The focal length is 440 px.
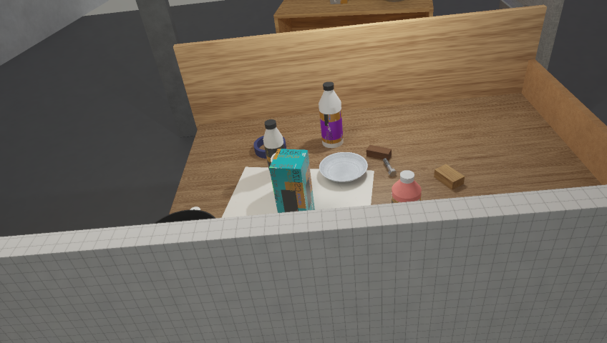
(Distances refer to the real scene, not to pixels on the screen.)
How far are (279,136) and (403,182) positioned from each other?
360 millimetres

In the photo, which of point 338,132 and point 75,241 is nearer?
point 75,241

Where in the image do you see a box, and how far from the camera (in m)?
(292,181), 0.943 m

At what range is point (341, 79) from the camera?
139.8 cm

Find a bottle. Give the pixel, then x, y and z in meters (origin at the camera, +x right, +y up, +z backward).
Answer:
(331, 117), at (0.077, 0.151, -1.234)

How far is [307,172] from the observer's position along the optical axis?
979 millimetres

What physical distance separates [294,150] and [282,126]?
1.511ft

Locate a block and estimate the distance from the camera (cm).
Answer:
[449, 176], 110.0 cm

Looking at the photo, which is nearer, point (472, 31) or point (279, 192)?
point (279, 192)

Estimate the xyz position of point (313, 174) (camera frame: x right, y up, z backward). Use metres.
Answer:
(0.028, -0.009, -1.204)

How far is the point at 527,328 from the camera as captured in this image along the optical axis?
1.149 ft

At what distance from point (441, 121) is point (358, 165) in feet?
1.114

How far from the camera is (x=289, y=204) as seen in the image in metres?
0.986

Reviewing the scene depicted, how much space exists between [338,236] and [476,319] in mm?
145

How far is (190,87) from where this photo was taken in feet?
4.616

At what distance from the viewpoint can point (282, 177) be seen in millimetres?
943

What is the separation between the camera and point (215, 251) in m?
0.292

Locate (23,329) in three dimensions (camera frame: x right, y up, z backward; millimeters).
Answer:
(-216, -122, -342)

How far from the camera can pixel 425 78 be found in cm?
140.0

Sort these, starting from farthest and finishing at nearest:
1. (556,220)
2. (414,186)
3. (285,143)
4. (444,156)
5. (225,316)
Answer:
1. (285,143)
2. (444,156)
3. (414,186)
4. (225,316)
5. (556,220)
